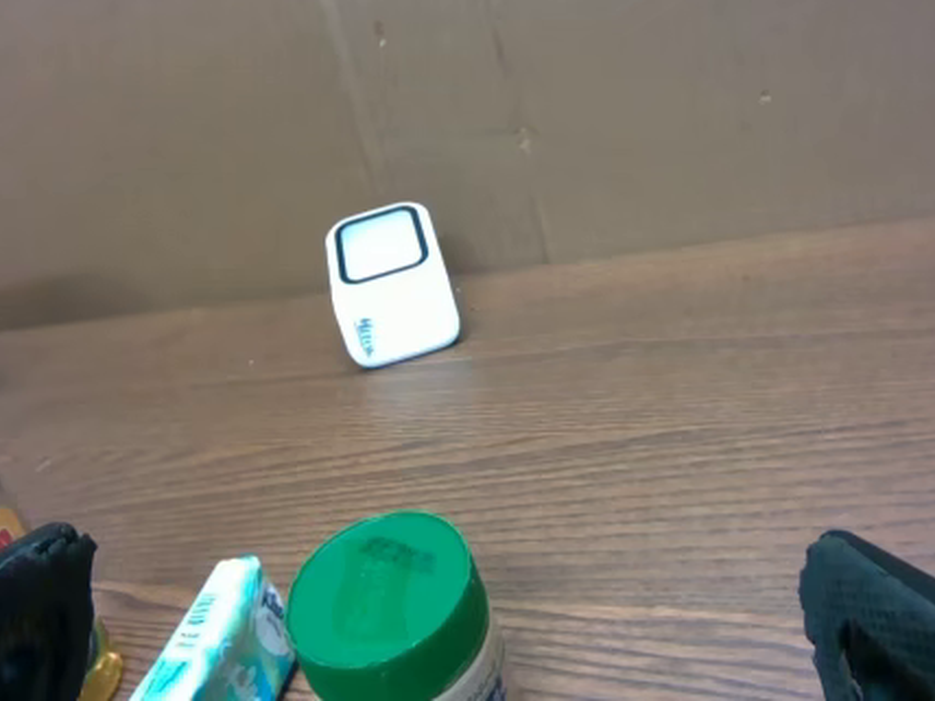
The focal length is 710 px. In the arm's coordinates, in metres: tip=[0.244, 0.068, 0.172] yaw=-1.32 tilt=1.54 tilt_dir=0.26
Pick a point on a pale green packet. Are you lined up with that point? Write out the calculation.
Pale green packet: pixel (226, 658)
Spot straight below the gripper: below the image
Error right in the image ≈ -0.134 m
Error up in the image ≈ 0.115 m
Image right, in the arm's axes = (cos(yaw), sin(yaw)) = (cos(-1.32), sin(-1.32)) = (0.248, -0.969)
Image up, in the arm's axes = (-sin(yaw), cos(yaw)) = (0.969, 0.248)
Move = error right · image right + error up · image up = -0.134 · (0.248, -0.969) + 0.115 · (0.969, 0.248) = (0.078, 0.158) m
Goal = tip + move = (0.244, 0.068) + (0.078, 0.158) = (0.322, 0.226) m
Distance to move = √(0.078² + 0.158²) = 0.176 m
Lined up (within 0.02 m)? 0.176 ≥ 0.02, so no
